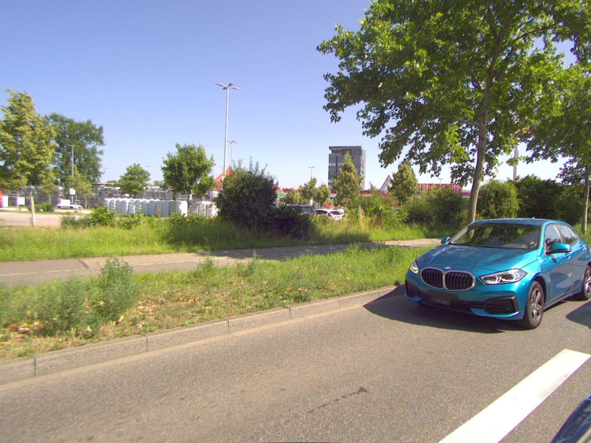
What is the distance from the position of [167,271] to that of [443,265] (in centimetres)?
574

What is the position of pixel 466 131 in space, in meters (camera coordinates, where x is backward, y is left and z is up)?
(-15.21, -7.16, 3.61)

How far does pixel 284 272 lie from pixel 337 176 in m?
24.3

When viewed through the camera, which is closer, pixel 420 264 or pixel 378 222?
pixel 420 264

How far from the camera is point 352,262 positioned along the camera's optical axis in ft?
28.6

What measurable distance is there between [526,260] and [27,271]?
32.4 feet

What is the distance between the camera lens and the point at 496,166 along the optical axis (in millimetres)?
14406

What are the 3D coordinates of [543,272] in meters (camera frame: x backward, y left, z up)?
(-4.99, -3.42, -0.68)

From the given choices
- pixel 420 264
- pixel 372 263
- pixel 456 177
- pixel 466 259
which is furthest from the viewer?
pixel 456 177

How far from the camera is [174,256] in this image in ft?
37.5

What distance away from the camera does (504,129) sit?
41.5ft

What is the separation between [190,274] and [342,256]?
12.8ft

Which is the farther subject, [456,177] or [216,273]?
[456,177]

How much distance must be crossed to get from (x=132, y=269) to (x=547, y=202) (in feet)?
127

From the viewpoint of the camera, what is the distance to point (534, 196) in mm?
34406

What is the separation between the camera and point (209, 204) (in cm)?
1672

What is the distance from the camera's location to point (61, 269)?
8.89 meters

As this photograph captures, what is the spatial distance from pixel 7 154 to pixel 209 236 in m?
10.0

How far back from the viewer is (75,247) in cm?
1103

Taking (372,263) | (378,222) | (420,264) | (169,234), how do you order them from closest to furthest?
(420,264) < (372,263) < (169,234) < (378,222)

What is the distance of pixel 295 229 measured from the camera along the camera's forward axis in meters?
17.0

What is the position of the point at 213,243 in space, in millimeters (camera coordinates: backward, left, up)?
(-13950, 3107, -810)

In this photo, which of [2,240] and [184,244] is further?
[184,244]
